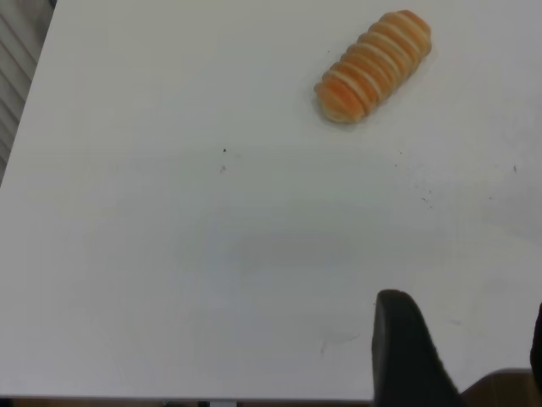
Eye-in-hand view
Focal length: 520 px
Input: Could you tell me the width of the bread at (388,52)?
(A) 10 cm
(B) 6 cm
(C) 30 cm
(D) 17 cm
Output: B
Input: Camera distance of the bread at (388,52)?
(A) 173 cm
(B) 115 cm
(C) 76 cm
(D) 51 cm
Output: D
